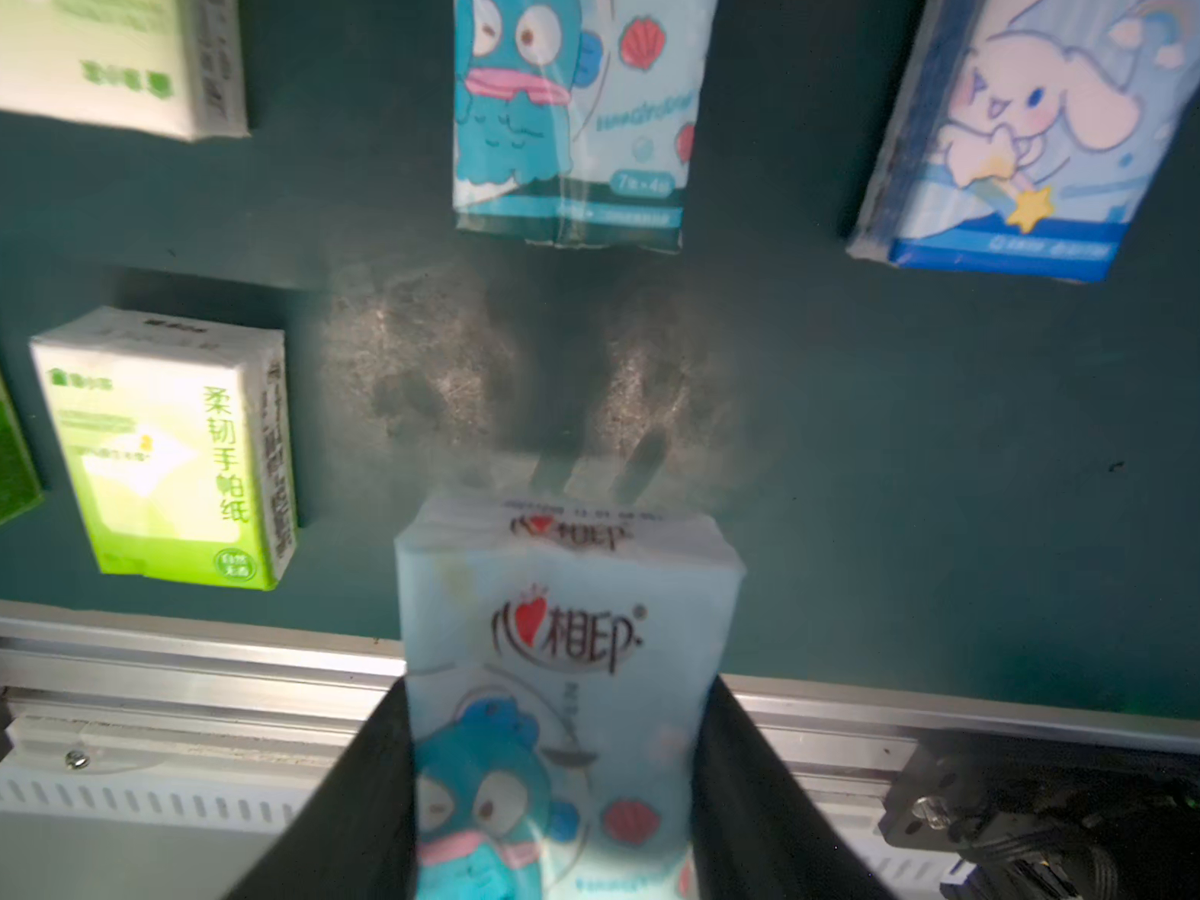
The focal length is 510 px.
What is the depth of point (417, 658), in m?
0.074
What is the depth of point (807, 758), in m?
0.233
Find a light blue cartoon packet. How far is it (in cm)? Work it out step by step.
Pixel: (566, 609)
Endpoints: (408, 699), (704, 699)
Size in pixels = 704 - 408 = 296 px
True size ~ 4.4 cm
Distance = focal length * true size / size in pixels = 510 * 4.4 / 296 = 7.6 cm
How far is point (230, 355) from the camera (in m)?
0.136
